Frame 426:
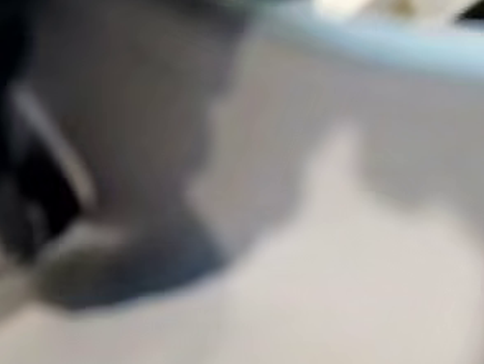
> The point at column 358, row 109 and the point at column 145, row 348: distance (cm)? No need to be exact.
Around 6 centimetres.
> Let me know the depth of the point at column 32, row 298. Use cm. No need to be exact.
Around 11 centimetres.
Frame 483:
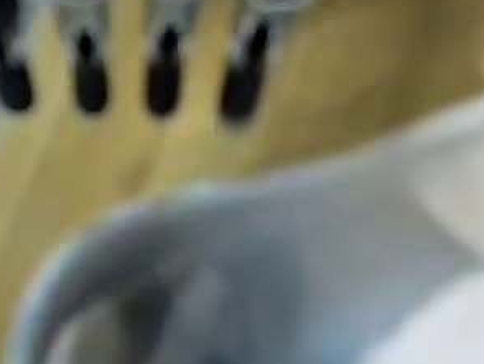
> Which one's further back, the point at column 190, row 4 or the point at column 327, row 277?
The point at column 327, row 277.
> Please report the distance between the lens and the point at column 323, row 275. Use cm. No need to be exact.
Around 19 centimetres.
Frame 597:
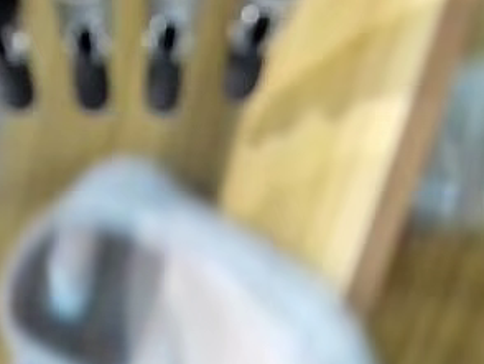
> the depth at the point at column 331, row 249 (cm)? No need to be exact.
Around 22 centimetres.
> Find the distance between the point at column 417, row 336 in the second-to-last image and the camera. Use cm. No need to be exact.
Around 19 centimetres.
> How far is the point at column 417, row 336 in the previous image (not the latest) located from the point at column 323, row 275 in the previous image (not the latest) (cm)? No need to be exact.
Around 4 centimetres.
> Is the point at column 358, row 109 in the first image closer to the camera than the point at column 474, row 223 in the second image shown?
Yep.
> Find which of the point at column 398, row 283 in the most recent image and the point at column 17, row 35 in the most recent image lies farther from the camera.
The point at column 398, row 283 in the most recent image.
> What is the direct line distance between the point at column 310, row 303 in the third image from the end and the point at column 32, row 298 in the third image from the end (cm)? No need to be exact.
Around 6 centimetres.
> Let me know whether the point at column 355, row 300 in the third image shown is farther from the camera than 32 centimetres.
Nope.
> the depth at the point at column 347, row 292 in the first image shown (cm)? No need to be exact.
Around 10 centimetres.
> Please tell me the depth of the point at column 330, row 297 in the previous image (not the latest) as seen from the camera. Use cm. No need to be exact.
Around 19 centimetres.
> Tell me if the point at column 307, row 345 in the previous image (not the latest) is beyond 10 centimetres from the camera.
Yep.
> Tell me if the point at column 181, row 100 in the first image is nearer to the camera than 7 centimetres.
Nope.
